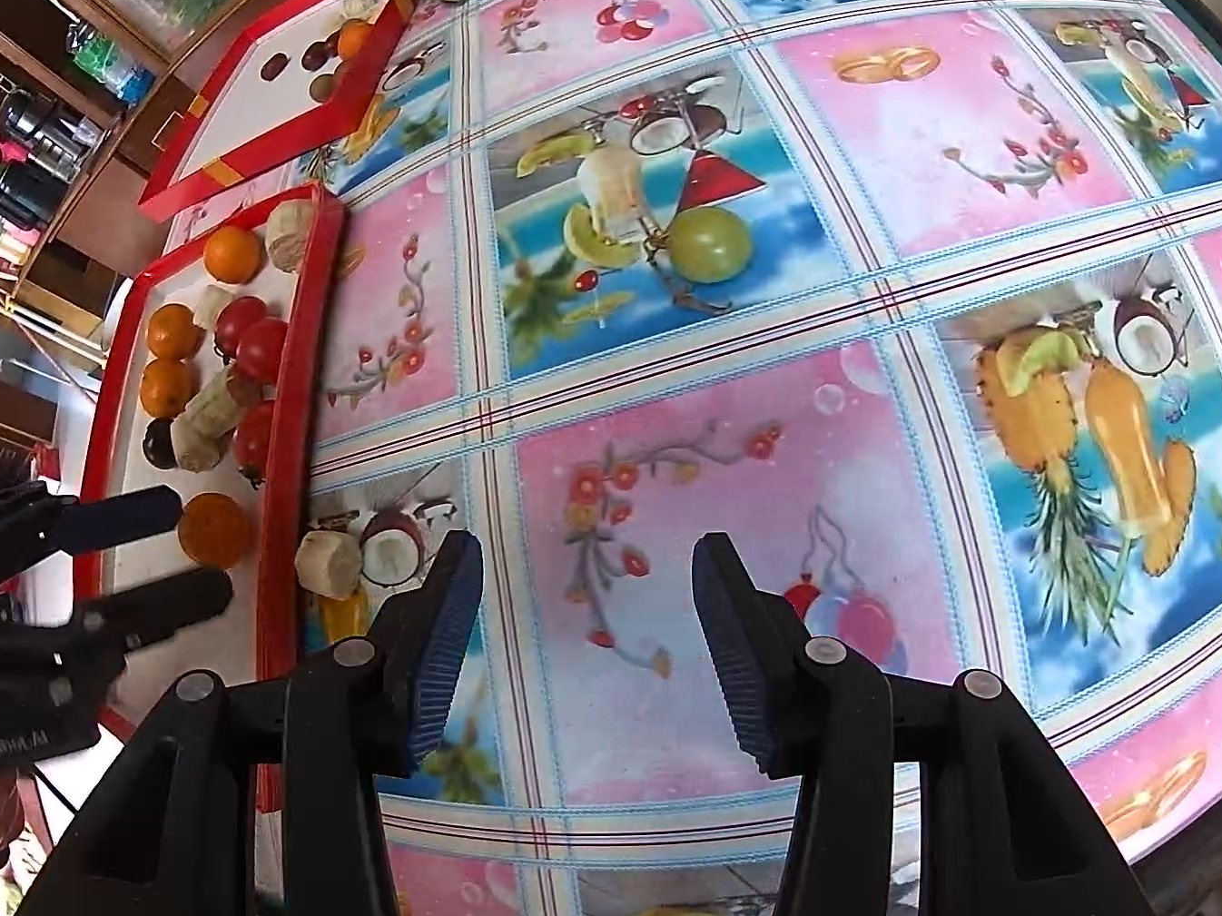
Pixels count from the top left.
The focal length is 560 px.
Question: I'm wondering whether the green grape-like fruit near x=710, y=245 is less wide than 3.8 cm. (yes/no)
Answer: yes

